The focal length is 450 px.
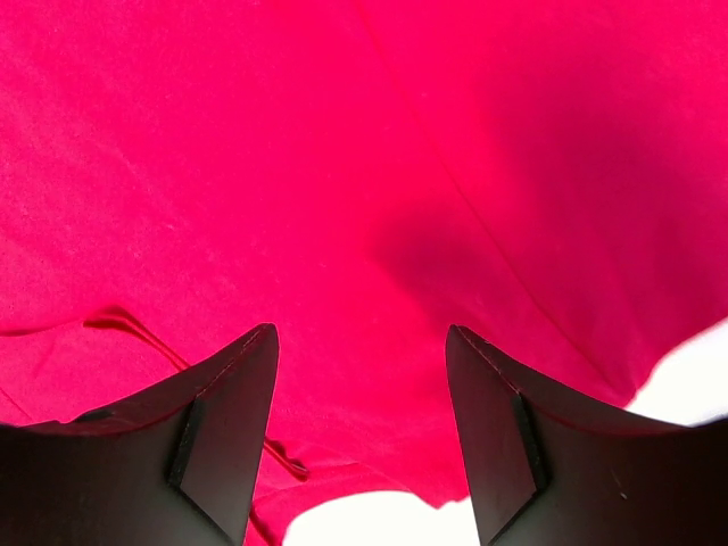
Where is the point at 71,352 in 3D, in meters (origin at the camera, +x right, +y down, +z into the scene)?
(-0.166, 0.046, 0.255)

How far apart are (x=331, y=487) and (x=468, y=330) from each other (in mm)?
196

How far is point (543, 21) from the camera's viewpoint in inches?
5.24

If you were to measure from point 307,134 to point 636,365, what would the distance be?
163 mm

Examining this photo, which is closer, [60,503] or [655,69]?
[60,503]

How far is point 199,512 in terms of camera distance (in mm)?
81

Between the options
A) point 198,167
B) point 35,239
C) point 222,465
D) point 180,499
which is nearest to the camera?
point 180,499

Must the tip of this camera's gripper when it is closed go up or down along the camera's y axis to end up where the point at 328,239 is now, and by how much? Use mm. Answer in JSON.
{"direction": "up", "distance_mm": 34}

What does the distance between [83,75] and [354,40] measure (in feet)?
0.357

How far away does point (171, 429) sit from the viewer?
6.9 cm

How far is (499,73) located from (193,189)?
0.128m

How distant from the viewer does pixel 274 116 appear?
0.166 metres

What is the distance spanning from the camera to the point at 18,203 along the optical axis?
0.212 m

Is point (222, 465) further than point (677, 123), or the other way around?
point (677, 123)

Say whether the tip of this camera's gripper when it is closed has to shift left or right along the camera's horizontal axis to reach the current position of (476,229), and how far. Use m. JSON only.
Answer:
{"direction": "right", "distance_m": 0.045}

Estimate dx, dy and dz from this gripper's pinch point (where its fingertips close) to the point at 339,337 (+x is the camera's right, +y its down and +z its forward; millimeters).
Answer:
(-10, 11, 65)

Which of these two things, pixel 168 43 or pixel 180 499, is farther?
pixel 168 43

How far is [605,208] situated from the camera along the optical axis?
6.26 inches

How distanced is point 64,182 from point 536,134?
0.200 m

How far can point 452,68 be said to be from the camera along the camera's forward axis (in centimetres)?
14.5

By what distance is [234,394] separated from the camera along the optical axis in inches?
4.00

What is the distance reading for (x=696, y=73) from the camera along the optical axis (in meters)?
0.132

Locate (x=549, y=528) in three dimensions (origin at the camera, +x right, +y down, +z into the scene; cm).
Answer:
(3.0, 4.0, 6.9)

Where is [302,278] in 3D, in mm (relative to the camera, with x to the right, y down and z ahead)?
(-26, 3, 201)

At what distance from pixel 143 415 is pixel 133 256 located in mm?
162

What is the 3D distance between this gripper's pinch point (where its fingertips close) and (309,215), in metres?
0.060

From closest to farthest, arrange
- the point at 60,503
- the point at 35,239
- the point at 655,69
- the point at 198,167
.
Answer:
the point at 60,503
the point at 655,69
the point at 198,167
the point at 35,239
